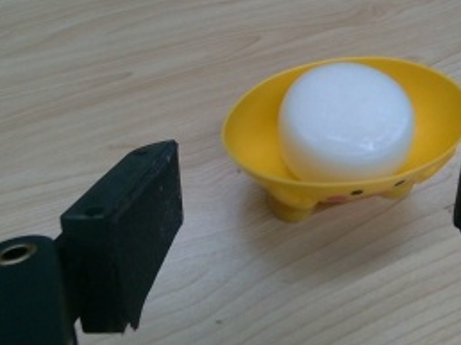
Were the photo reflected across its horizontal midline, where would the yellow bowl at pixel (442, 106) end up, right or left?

right

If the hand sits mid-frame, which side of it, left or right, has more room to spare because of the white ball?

left

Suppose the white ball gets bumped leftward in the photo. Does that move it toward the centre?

yes

